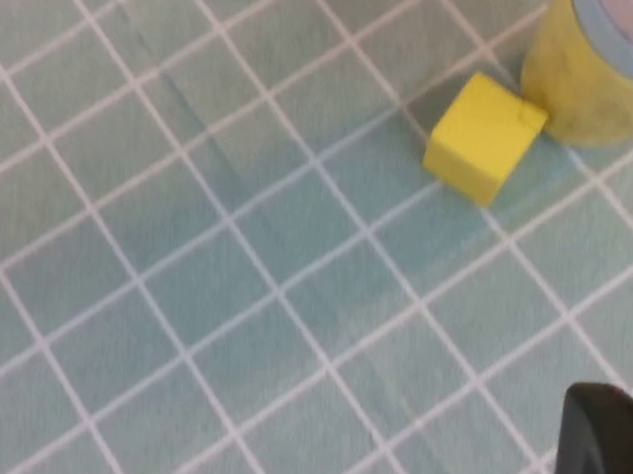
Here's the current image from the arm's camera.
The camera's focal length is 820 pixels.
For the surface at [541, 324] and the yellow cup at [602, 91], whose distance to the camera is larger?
The surface at [541, 324].
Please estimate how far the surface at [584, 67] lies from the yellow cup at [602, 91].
About 0.5 inches apart.
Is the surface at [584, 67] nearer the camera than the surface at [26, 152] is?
Yes
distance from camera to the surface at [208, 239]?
14.3 inches from the camera.
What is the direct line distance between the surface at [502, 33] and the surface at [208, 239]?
Just about 6.5 inches.
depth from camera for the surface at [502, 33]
Around 15.1 inches.
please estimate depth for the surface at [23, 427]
Estimated at 13.6 inches.
